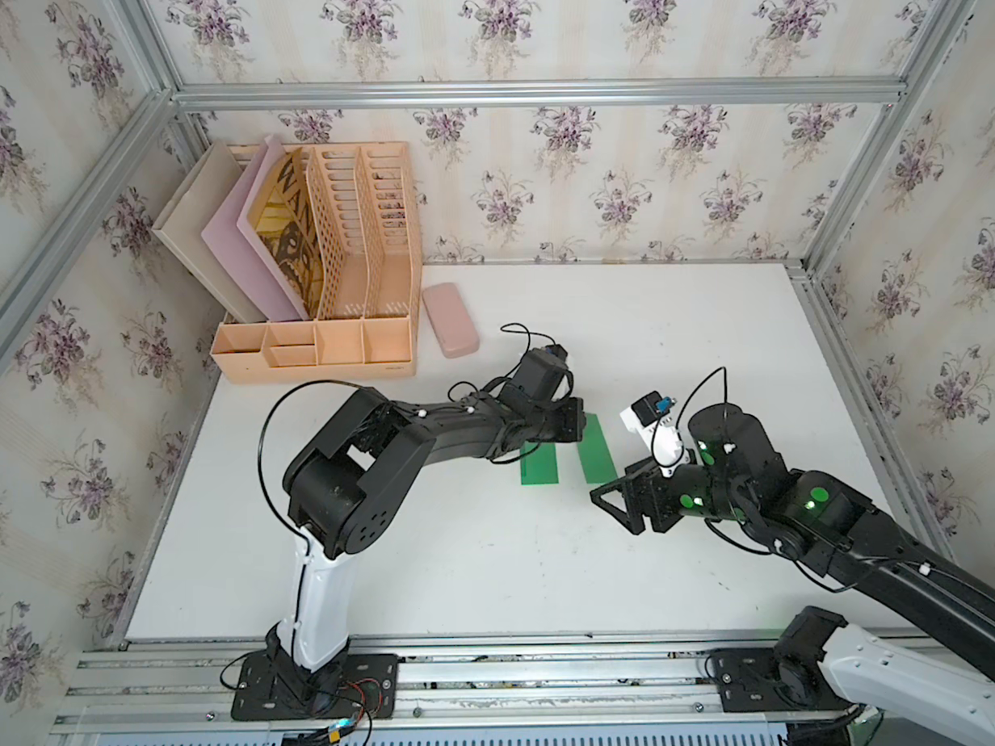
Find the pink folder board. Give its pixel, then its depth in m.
(231, 225), 0.869 m
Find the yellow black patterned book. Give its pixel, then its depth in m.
(283, 217), 1.000 m
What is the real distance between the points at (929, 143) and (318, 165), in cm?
103.0
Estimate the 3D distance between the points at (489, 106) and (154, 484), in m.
0.831
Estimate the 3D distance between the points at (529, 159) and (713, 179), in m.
0.360
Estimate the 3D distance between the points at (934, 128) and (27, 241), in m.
1.296
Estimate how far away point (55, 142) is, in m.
0.749
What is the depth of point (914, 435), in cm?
99.6
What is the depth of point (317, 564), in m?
0.549
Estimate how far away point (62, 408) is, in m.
0.764
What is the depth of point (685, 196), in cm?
115.9
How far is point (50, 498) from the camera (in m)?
0.732
